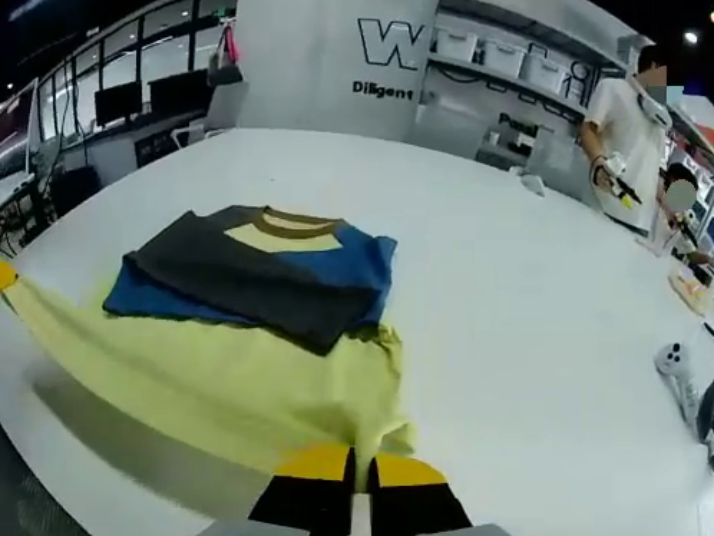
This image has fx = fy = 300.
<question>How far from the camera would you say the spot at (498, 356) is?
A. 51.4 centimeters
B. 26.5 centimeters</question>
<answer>B</answer>
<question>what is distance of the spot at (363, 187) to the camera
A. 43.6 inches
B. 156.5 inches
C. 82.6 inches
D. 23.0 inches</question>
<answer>D</answer>
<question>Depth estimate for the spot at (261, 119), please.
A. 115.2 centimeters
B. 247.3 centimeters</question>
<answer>B</answer>
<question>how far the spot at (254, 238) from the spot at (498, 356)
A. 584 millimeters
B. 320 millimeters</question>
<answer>B</answer>
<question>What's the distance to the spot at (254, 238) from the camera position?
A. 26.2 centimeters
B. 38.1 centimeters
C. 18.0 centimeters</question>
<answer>B</answer>
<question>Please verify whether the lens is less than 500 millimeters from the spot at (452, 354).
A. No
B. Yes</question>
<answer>B</answer>
